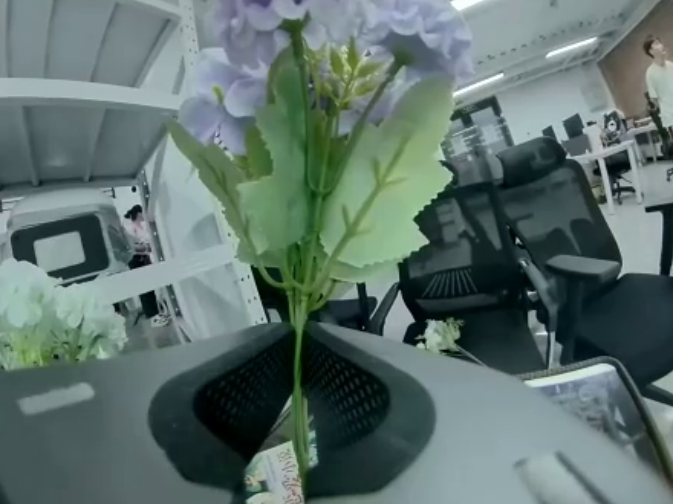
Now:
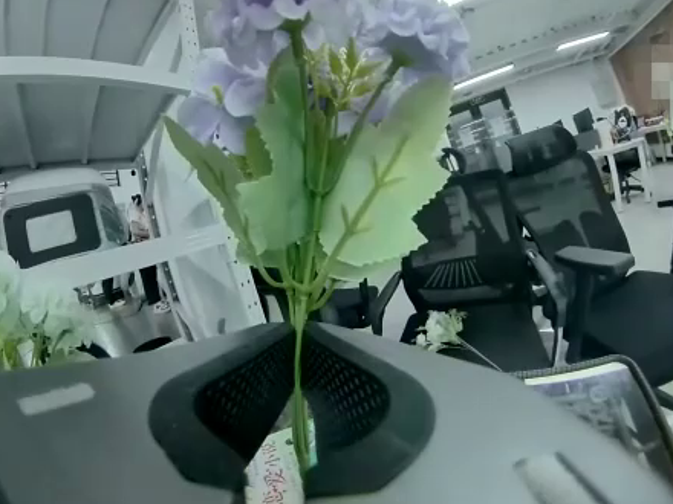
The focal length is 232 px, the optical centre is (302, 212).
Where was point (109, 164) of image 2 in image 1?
[110, 180]
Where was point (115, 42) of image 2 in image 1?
[115, 63]
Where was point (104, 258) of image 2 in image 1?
[114, 282]
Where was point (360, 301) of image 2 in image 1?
[359, 312]
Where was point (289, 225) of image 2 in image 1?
moved
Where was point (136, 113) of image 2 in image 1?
[138, 131]
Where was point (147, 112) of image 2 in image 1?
[149, 130]
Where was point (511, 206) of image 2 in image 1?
[503, 217]
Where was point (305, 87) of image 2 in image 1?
moved
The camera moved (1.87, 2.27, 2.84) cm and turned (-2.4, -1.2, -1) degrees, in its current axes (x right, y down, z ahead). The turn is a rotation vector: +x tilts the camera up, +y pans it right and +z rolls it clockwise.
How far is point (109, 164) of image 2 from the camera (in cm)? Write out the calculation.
Match in image 1: (110, 180)
Lens distortion: too large to triangulate
Estimated depth ≈ 82.0 cm
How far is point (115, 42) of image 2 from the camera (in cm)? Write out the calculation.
Match in image 1: (115, 63)
Lens distortion: too large to triangulate
Estimated depth ≈ 66.0 cm
